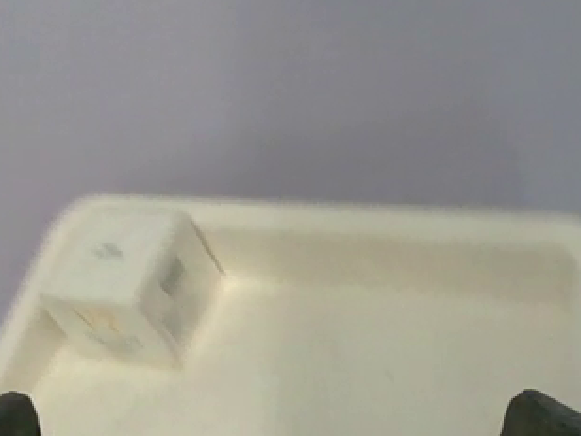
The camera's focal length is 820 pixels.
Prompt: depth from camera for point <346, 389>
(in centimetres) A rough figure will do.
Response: 33

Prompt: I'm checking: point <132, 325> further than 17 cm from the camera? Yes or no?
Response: yes

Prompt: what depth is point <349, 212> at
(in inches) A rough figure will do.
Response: 14

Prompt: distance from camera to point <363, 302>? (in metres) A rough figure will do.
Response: 0.36

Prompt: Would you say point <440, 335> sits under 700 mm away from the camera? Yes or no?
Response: yes

